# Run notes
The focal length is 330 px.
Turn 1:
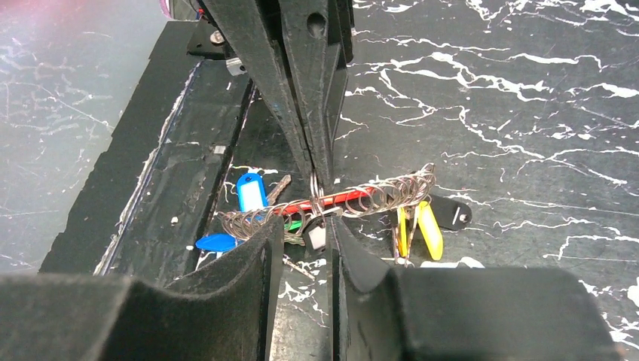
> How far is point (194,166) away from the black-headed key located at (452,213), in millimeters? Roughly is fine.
226 millimetres
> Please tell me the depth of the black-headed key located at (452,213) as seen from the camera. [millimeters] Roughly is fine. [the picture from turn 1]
255 millimetres
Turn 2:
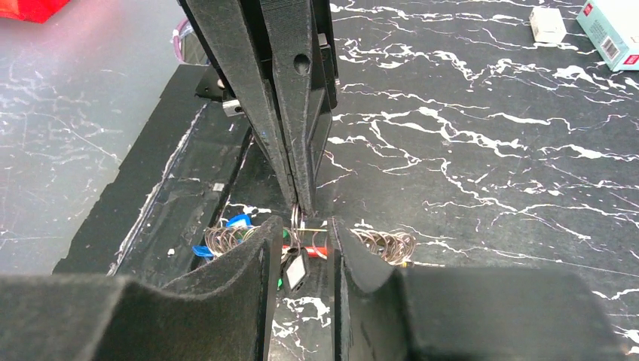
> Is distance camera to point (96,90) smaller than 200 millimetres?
no
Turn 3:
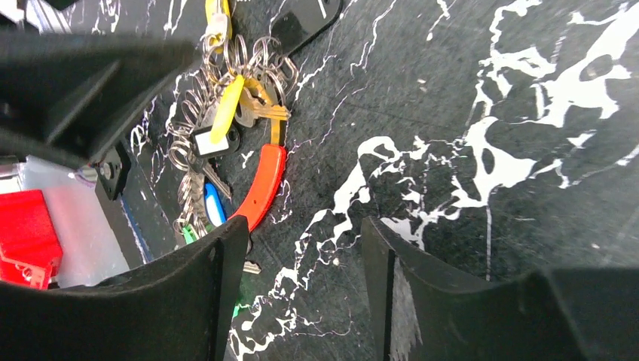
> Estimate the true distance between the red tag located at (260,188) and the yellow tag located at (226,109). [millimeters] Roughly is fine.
53 millimetres
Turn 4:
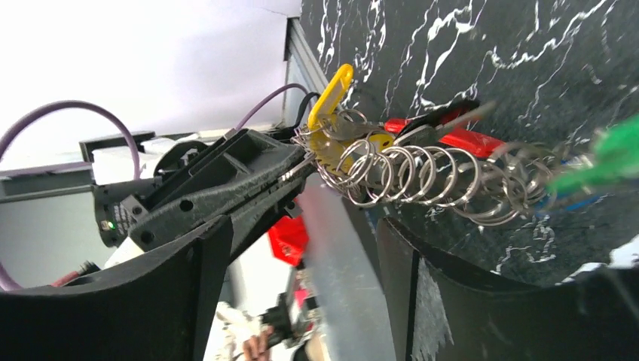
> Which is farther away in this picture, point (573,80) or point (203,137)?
point (203,137)
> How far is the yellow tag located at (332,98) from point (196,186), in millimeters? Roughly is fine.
103 millimetres
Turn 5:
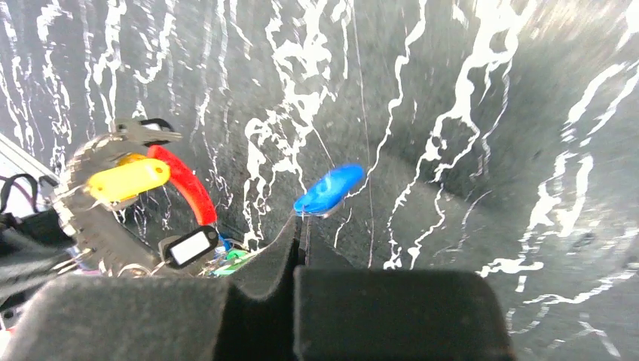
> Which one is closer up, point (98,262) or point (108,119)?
point (98,262)
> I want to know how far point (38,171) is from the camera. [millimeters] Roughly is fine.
505 millimetres
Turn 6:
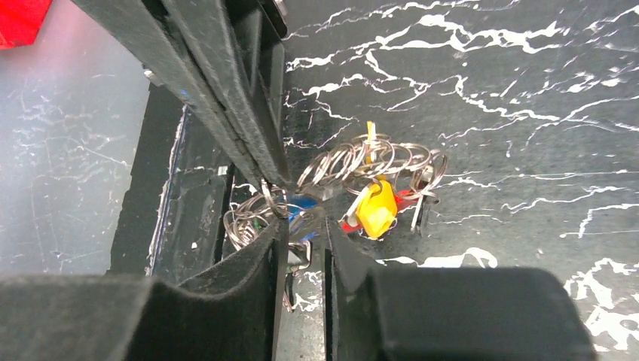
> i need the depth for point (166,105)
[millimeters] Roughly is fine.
364 millimetres
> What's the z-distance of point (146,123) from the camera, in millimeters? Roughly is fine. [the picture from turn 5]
253 millimetres
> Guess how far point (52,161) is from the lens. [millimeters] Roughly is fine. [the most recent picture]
395 millimetres
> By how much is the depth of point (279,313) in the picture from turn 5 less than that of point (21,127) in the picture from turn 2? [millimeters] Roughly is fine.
311 millimetres
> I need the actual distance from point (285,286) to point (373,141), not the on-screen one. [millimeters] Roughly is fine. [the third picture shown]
112 millimetres
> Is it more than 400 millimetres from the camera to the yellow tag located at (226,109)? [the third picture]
no
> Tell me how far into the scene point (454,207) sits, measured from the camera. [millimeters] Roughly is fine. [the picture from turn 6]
240 millimetres
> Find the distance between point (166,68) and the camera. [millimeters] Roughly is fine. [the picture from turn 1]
353 millimetres
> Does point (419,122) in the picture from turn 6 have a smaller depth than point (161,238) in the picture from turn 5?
yes
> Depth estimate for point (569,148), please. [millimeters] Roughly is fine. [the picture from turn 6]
230 millimetres
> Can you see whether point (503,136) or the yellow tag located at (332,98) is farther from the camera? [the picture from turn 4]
point (503,136)
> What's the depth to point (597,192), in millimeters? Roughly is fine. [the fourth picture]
187 millimetres
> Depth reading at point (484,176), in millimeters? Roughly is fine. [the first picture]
269 millimetres
